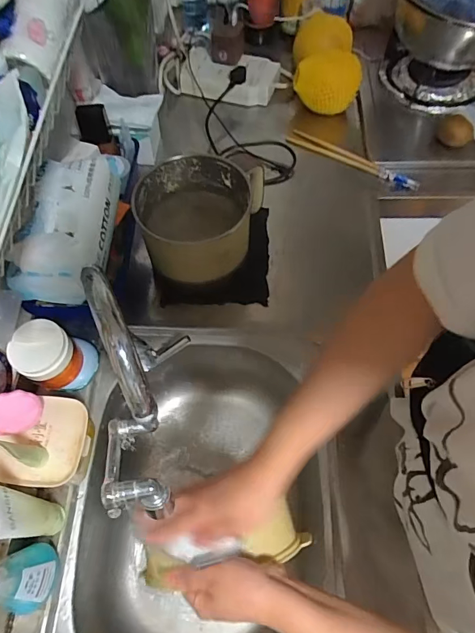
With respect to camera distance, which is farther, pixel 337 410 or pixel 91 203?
pixel 91 203

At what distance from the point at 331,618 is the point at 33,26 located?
0.60 m

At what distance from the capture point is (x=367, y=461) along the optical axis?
0.58 meters

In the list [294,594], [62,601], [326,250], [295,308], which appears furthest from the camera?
[326,250]

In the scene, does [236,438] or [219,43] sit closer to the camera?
[236,438]

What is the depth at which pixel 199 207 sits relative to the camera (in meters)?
0.68

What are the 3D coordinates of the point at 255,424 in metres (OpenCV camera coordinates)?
(0.031, 0.199, 0.736)

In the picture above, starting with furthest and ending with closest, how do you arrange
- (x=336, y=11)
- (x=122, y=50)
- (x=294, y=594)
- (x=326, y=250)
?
(x=336, y=11) > (x=122, y=50) > (x=326, y=250) > (x=294, y=594)

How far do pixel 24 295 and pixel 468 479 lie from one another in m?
0.52

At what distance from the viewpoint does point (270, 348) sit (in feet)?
2.08

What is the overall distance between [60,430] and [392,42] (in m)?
1.01

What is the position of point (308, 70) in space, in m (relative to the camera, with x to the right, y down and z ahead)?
(0.131, -0.464, 0.848)

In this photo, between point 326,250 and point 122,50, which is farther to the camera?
point 122,50

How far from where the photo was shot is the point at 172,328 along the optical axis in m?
0.64

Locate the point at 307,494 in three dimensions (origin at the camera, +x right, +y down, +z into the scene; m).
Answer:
(0.088, 0.230, 0.517)

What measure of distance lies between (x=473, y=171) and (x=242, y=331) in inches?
21.39

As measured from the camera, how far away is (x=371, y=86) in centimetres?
98.2

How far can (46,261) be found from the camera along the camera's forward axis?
19.53 inches

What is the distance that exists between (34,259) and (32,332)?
9.7 centimetres

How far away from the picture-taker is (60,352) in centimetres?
52.0

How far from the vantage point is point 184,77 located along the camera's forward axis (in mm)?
929

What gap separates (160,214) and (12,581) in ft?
1.70

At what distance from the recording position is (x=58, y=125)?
0.77 m
